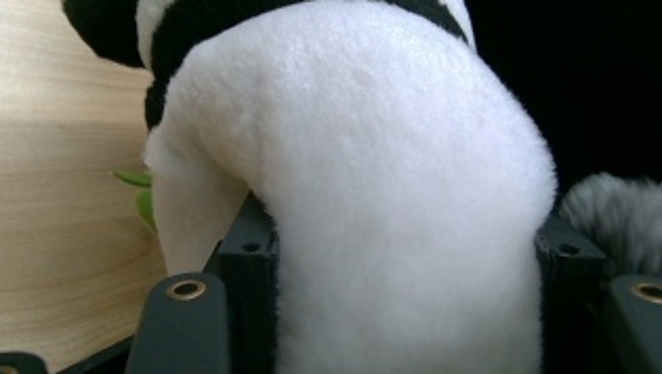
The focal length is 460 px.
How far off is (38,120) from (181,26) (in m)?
0.170

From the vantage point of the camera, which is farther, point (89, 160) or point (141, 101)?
point (141, 101)

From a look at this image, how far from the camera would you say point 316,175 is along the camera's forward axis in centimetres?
7.9

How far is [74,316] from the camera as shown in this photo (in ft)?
0.586

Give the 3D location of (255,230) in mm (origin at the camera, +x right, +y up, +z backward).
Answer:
(-13, -8, -80)

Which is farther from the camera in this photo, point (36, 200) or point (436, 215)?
point (36, 200)

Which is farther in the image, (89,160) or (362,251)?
(89,160)

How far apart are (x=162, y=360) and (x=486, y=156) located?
6.0 centimetres

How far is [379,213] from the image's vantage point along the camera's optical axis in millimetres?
76

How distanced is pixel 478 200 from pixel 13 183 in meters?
0.206

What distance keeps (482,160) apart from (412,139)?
0.51 inches

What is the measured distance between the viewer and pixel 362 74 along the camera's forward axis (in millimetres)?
81

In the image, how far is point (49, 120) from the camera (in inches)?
9.25

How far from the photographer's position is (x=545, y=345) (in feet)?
0.251

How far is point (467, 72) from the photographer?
8.4 centimetres

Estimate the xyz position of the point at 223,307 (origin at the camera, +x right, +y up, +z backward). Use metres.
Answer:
(-0.016, -0.018, -0.066)

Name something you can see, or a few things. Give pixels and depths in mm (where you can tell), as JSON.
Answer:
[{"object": "green scrap", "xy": [143, 196]}, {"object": "white plush bulge", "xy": [402, 261], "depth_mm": 75}]

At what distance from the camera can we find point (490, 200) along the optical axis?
7.8cm
